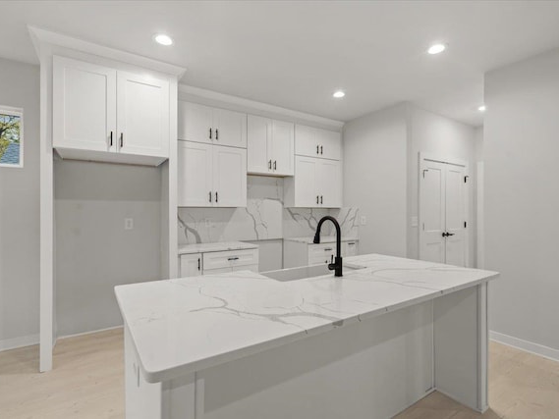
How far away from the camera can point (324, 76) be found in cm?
314

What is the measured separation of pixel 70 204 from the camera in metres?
3.04

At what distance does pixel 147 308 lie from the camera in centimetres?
121

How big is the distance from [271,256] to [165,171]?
193 centimetres

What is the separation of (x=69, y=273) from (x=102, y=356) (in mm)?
921

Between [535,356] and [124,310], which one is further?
[535,356]

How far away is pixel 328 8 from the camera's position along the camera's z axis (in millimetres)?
2089

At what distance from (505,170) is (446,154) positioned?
1593 mm

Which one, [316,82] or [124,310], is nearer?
[124,310]

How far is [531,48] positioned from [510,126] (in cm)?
64

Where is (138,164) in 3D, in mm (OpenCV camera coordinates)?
(-1501, -481, 3285)

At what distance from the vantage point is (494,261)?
291 cm

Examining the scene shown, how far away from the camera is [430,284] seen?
1.58 metres

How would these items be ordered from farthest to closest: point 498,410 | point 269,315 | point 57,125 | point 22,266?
point 22,266 → point 57,125 → point 498,410 → point 269,315

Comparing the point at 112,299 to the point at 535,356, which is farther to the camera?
the point at 112,299

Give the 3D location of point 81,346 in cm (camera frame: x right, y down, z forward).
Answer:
(-181, 126, 284)

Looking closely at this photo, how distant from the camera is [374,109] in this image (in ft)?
13.6

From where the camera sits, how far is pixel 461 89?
346cm

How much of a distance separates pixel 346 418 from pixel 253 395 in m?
0.61

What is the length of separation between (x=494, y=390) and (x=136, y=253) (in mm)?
3386

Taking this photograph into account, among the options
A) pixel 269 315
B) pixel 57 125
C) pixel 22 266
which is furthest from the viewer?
pixel 22 266

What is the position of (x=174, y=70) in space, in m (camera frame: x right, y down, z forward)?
(-0.98, -1.30, 2.88)

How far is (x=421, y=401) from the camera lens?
1.93 metres
